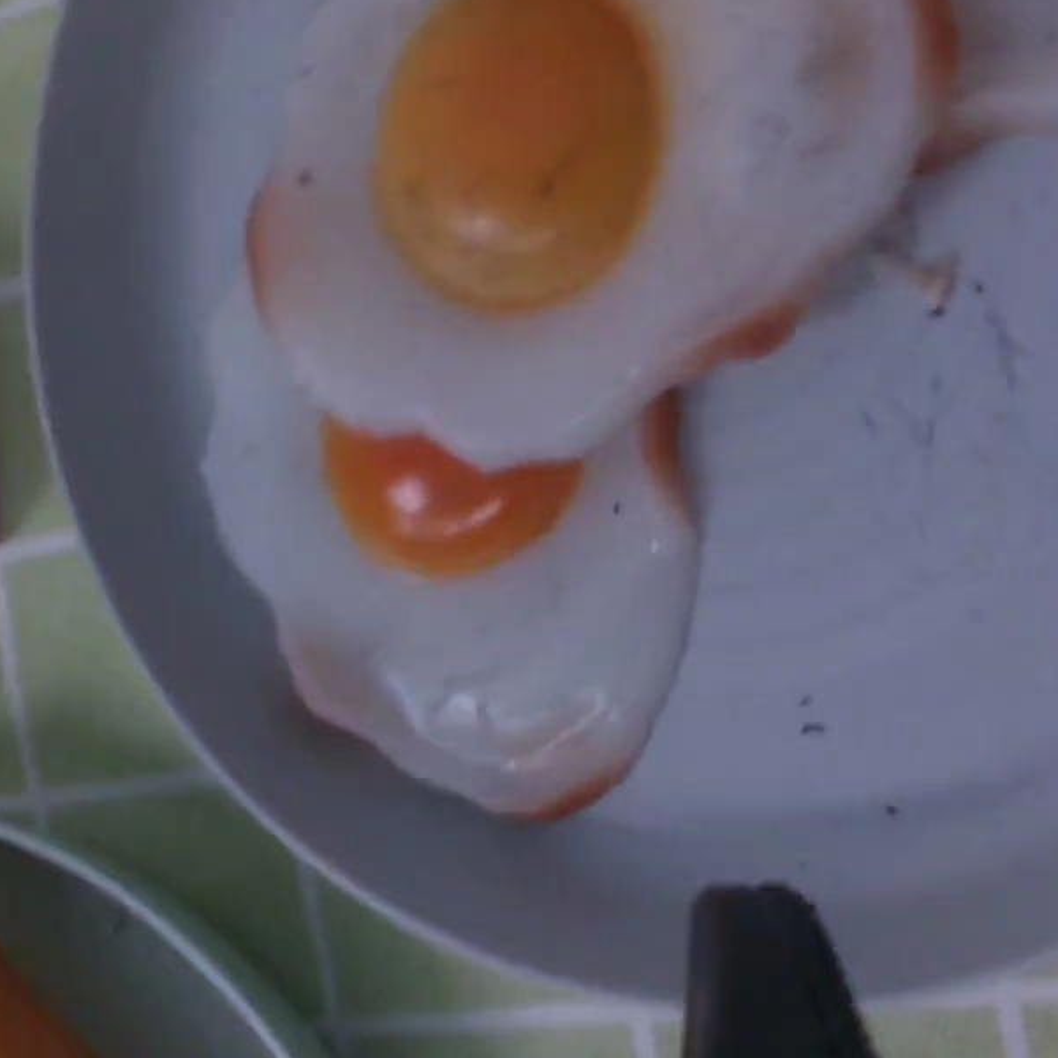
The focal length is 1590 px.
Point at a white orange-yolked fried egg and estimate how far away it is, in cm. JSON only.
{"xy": [606, 139], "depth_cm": 20.0}
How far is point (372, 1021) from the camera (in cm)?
24.7
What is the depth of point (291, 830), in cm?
22.3
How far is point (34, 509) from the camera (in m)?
0.267
